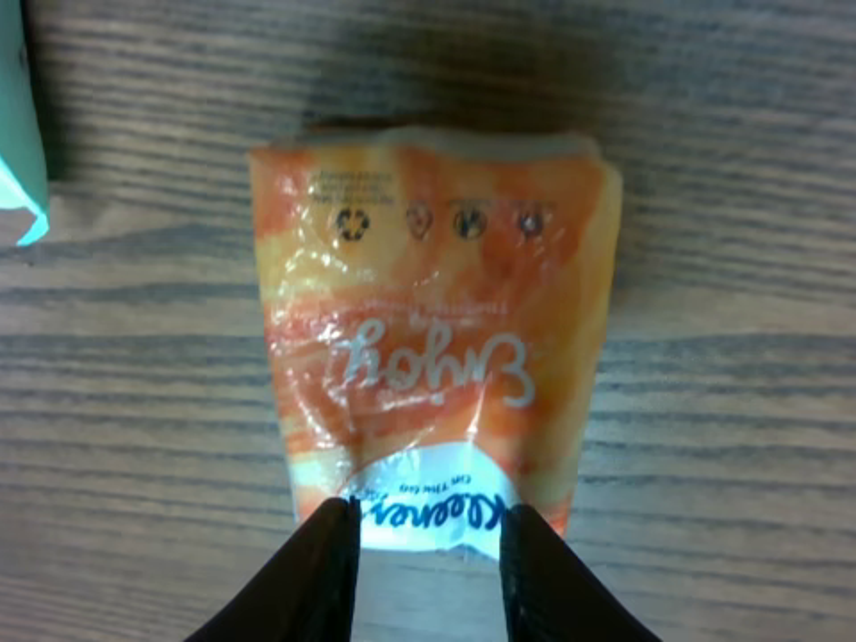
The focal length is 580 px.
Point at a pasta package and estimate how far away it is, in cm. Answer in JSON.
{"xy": [437, 230], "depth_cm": 8.3}
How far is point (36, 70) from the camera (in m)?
0.103
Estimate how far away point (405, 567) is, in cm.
14.5
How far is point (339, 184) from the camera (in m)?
0.083
